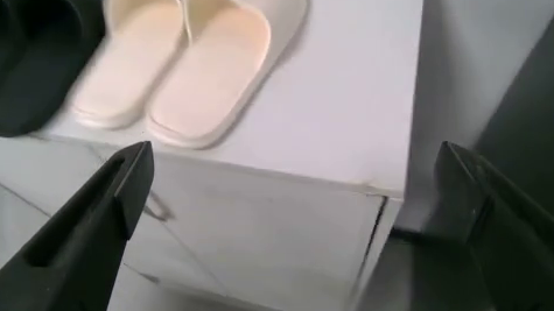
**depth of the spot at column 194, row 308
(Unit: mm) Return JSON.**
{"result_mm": 1095}

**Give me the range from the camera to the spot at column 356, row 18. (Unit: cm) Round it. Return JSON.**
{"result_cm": 45}

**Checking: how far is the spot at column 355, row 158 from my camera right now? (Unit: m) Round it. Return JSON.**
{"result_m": 0.36}

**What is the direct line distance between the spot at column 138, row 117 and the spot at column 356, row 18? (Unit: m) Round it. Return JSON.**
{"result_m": 0.27}

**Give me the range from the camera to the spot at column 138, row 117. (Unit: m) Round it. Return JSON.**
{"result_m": 0.38}

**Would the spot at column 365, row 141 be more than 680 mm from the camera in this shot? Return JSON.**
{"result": false}

